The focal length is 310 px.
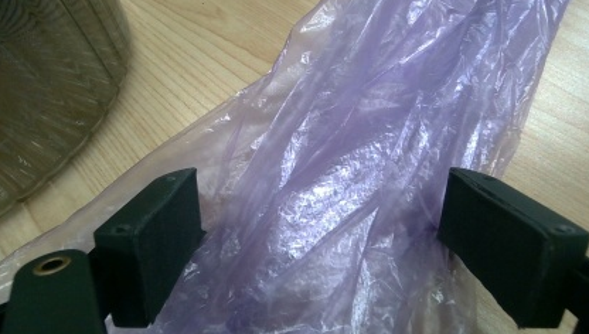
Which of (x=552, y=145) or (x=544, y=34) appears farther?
(x=544, y=34)

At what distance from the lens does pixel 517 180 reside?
0.11m

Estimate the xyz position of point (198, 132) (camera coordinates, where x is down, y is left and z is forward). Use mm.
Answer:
(-14, 38, 121)

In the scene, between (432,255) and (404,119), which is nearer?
(432,255)

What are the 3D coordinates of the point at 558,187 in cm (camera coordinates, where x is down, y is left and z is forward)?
(0.7, -9.4, 10.9)

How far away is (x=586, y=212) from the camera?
104 mm

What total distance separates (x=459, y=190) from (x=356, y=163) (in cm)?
4.0

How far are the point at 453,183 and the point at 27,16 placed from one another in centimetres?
12.6

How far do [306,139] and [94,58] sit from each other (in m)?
0.08

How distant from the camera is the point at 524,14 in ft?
0.51

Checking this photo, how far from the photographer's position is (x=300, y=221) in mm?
103

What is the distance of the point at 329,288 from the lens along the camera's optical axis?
91 mm

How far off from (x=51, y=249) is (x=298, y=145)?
8.7 cm

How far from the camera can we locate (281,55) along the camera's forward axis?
141 millimetres

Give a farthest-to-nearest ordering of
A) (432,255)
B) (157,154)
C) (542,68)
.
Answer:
1. (542,68)
2. (157,154)
3. (432,255)

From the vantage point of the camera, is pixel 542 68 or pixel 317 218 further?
pixel 542 68

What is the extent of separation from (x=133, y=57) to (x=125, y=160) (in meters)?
0.06

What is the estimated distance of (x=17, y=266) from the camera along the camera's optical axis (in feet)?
0.30

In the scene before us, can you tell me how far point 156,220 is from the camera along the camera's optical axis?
6.4 centimetres

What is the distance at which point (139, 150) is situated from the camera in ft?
0.39

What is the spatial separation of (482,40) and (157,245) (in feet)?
0.53

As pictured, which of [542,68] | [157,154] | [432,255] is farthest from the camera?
[542,68]

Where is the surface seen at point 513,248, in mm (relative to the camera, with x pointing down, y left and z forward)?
(17, -46, 64)
